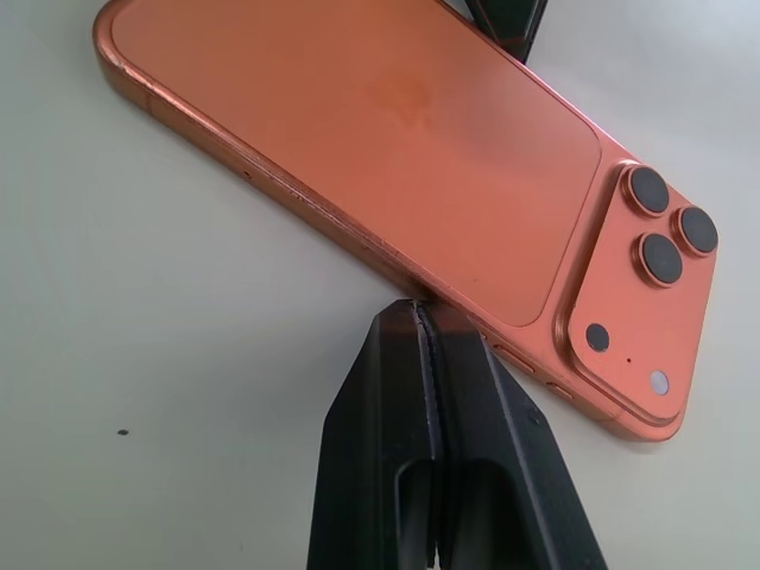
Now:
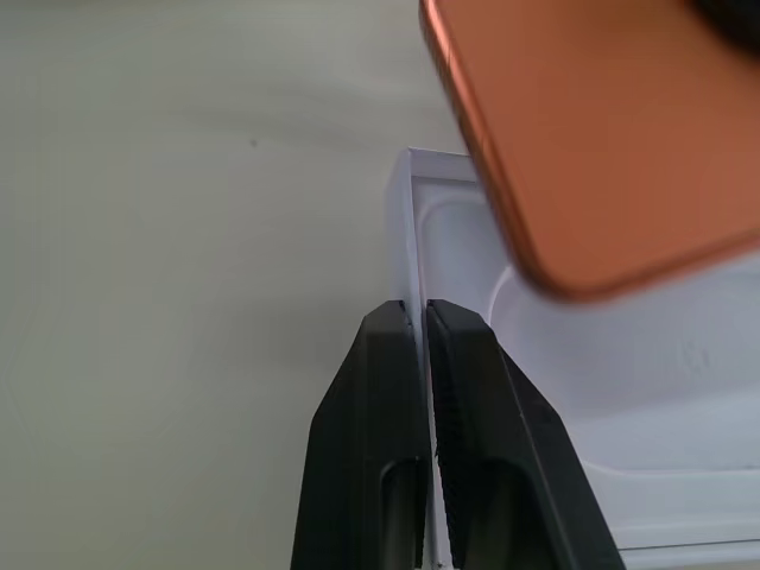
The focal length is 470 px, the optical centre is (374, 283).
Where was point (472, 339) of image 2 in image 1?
on the gripper
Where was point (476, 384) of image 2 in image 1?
on the gripper
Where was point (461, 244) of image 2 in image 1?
out of view
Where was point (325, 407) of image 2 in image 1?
on the gripper
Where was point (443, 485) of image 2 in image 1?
on the gripper
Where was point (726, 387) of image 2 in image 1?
out of view
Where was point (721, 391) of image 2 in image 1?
out of view
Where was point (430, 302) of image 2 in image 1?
on the gripper
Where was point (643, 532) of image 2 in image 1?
out of view
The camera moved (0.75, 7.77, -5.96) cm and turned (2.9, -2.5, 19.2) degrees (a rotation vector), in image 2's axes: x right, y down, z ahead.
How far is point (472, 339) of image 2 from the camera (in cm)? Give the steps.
In image 1: it moves with the camera, so can't triangulate
Depth by eye ≈ 7.5 cm
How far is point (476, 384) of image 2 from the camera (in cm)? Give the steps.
In image 1: it moves with the camera, so can't triangulate
Depth by eye ≈ 6.7 cm
